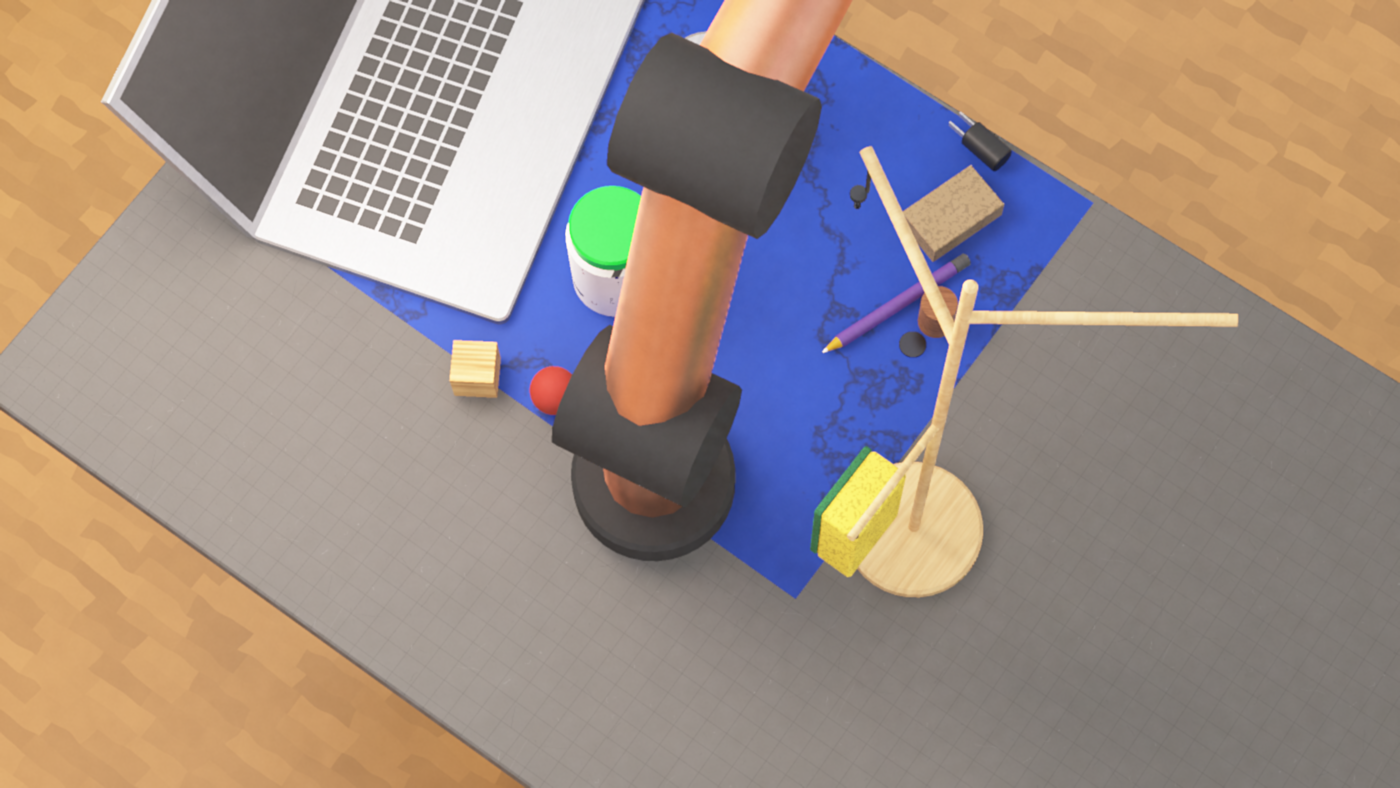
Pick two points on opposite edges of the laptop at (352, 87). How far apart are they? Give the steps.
True span ≈ 37.9 cm
Opposite edges: (144, 16), (574, 163)
Apparent span = √((574 − 144)² + (163 − 16)²) = 454 px
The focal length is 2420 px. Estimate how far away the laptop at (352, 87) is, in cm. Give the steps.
Distance from the camera = focal length × true span / apparent span = 2420 × 37.9 / 454 = 202.0 cm
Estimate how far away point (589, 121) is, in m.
2.067
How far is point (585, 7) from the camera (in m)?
2.104
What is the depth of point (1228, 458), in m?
1.968
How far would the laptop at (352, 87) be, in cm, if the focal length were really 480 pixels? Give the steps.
Distance from the camera = focal length × true span / apparent span = 480 × 37.9 / 454 = 40.1 cm
